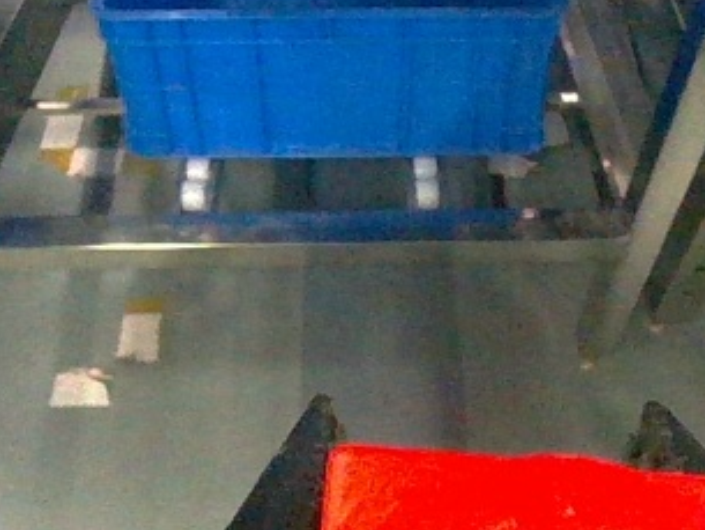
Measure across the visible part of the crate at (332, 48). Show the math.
Actual size ≈ 40.2 cm
Endpoints: (113, 53), (552, 44)
Size in the image = √((552 - 113)² + (53 - 44)²) = 439 px
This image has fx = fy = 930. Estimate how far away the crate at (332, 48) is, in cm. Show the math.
Depth = focal length · actual size / size in the image = 930 · 40.2 / 439 = 85.2 cm
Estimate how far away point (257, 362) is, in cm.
109.9
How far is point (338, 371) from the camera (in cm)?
109.4
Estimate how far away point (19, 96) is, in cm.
103.6
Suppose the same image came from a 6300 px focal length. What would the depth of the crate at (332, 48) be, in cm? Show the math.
Depth = focal length · actual size / size in the image = 6300 · 40.2 / 439 = 576.9 cm
